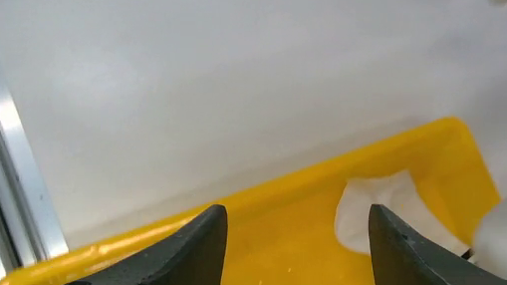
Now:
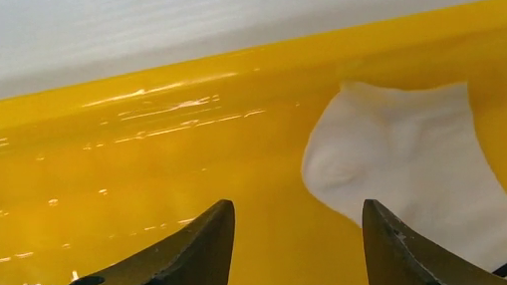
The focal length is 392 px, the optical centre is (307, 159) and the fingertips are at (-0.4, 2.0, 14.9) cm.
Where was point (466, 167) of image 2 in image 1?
[419, 213]
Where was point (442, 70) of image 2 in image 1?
[395, 164]
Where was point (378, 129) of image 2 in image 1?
[370, 200]
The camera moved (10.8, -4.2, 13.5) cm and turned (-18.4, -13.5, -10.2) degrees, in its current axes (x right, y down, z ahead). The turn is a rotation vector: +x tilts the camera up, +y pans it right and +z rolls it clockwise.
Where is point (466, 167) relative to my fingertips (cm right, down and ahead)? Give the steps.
Same point in image 1: (419, 213)
Lens distortion: small
Without the rotation = (419, 213) rotated by (18.4, 13.5, 10.2) degrees = (527, 115)
Shift in x = 527 − 466 = 61 px
Pixels from centre = 527 − 307 = 220 px
Depth = (focal length × move right − pixels from centre × move ahead) / shift = (392 × 10.8 − 220 × 13.5) / 61 = (4233.6 − 2970) / 61 = 1263.6 / 61 = 20.7 cm
Right of the camera = (x − centre x) × depth / focal length = (466 − 307) × 20.7 / 392 = 8.4 cm
Down from the camera = (y − centre y) × depth / focal length = (167 − 159) × 20.7 / 392 = 0.4 cm
Offset = (right, down, depth) − fingertips = (8.4, 0.4, 20.7) − (-0.4, 2.0, 14.9) = (8.8, -1.6, 5.8) cm
Between the fingers? no
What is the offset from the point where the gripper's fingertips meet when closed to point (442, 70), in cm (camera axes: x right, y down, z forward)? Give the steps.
Same point in image 1: (395, 164)
Lens distortion: small
Without the rotation = (395, 164) rotated by (18.4, 13.5, 10.2) degrees = (516, 56)
Shift in x = 516 − 442 = 74 px
Pixels from centre = 516 − 307 = 209 px
Depth = (focal length × move right − pixels from centre × move ahead) / shift = (392 × 10.8 − 209 × 13.5) / 74 = (4233.6 − 2821.5) / 74 = 1412.1 / 74 = 19.1 cm
Right of the camera = (x − centre x) × depth / focal length = (442 − 307) × 19.1 / 392 = 6.6 cm
Down from the camera = (y − centre y) × depth / focal length = (70 − 159) × 19.1 / 392 = -4.3 cm
Offset = (right, down, depth) − fingertips = (6.6, -4.3, 19.1) − (-0.4, 2.0, 14.9) = (7.0, -6.3, 4.2) cm
Between the fingers? no
